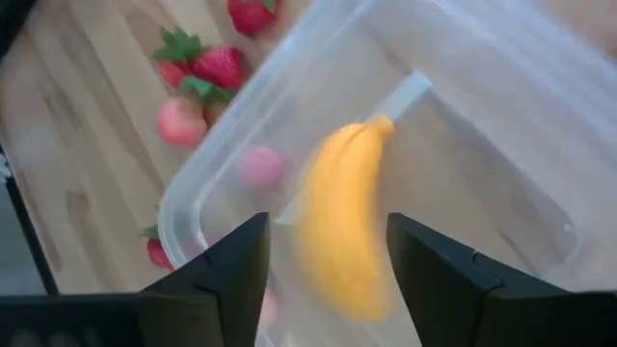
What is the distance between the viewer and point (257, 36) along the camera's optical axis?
20.2 cm

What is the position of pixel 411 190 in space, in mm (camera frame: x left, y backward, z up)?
(-55, -168, -8)

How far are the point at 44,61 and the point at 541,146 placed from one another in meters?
0.423

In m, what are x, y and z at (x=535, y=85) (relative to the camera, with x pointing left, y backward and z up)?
(-0.106, -0.144, 0.041)

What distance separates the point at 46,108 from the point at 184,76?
0.722ft

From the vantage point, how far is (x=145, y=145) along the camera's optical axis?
0.252 metres

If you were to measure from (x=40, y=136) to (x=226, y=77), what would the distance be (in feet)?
0.858

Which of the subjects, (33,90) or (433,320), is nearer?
(433,320)

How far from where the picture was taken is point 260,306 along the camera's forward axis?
0.090 meters

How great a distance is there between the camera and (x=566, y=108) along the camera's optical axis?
0.462 ft

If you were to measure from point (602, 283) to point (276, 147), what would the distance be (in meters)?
0.175

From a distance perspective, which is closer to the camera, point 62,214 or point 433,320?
point 433,320

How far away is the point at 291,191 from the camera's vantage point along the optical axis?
0.196 metres

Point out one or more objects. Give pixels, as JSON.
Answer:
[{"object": "clear container", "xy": [501, 183]}]

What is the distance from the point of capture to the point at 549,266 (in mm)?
144

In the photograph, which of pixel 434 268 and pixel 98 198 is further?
pixel 98 198

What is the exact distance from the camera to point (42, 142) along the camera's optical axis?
31.9cm

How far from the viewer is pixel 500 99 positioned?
0.489ft
